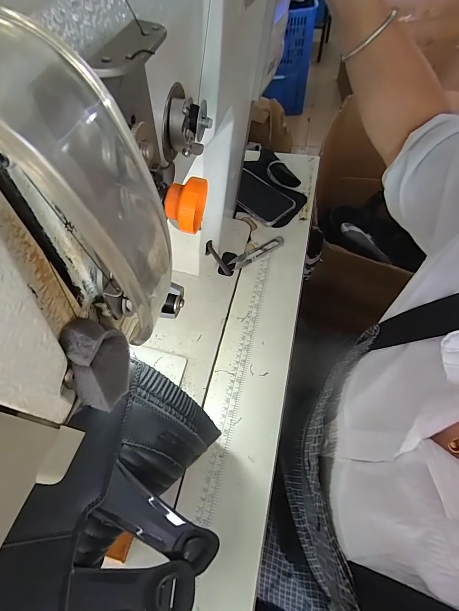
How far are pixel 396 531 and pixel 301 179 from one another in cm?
60.6

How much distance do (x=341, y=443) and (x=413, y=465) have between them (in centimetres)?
7.0

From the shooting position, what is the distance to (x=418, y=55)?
36.4 cm

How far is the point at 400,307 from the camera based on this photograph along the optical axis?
1.032ft

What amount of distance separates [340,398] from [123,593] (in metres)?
0.236

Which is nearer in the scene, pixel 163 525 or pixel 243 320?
pixel 163 525

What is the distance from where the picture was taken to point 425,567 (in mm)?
205

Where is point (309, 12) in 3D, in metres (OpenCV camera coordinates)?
(0.466, -1.728, 1.734)

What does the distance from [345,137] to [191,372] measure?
3.477 feet

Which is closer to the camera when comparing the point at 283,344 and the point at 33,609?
the point at 33,609

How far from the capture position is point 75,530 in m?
0.222

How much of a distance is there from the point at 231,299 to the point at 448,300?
31.0 centimetres

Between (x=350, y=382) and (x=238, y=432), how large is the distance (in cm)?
17.7

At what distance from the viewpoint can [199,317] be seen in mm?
495

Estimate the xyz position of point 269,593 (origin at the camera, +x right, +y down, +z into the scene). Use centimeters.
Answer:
(5.9, 43.7, 48.3)

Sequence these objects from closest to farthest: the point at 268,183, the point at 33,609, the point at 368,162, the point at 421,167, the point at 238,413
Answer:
the point at 33,609 → the point at 421,167 → the point at 238,413 → the point at 268,183 → the point at 368,162

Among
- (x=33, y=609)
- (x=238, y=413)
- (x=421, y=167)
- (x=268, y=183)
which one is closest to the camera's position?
(x=33, y=609)

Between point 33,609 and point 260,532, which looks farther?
point 260,532

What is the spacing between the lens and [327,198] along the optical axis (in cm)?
135.3

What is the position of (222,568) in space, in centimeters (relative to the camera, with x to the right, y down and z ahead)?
(-0.9, 29.0, 34.7)

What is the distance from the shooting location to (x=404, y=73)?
372mm

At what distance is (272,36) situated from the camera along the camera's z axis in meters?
0.343

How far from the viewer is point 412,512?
8.73 inches
